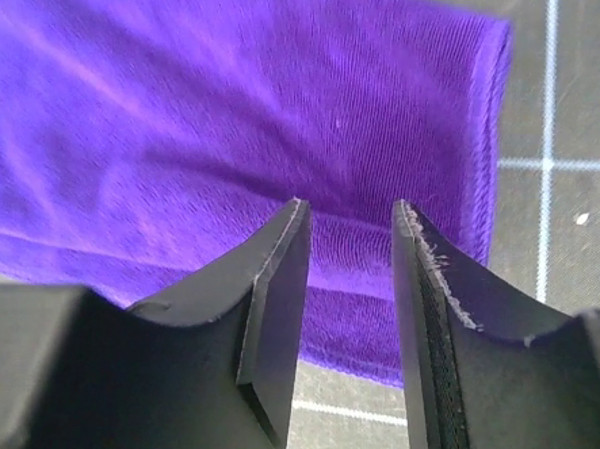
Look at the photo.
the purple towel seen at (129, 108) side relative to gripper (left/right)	left
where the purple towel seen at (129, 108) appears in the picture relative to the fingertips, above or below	above
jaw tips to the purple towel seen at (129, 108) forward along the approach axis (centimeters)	8.1
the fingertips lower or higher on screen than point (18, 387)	higher
